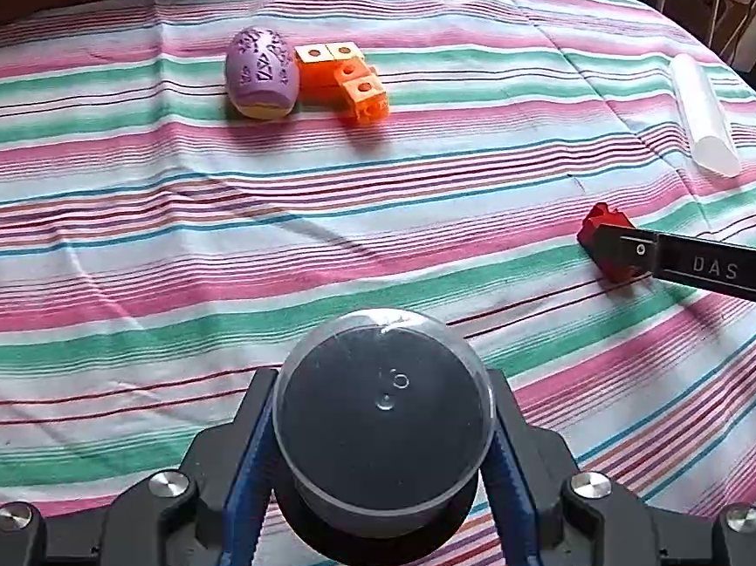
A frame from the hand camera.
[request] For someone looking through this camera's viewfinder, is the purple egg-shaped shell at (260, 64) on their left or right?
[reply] left
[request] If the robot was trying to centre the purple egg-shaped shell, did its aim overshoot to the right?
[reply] yes
